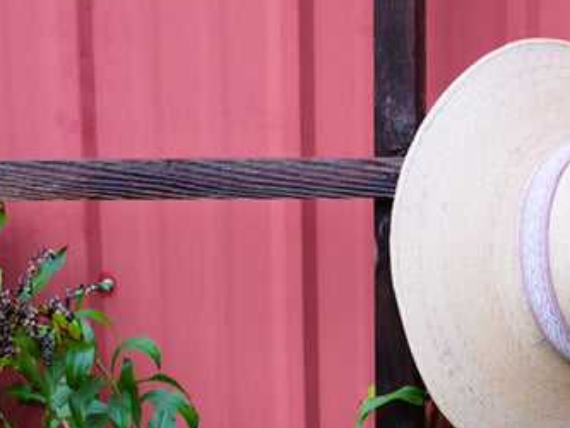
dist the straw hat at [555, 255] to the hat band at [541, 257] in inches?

0.6

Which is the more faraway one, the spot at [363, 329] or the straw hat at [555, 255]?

spot at [363, 329]

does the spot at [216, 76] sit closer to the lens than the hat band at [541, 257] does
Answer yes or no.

no

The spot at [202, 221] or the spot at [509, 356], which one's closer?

spot at [509, 356]

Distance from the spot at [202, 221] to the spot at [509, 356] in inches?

14.2

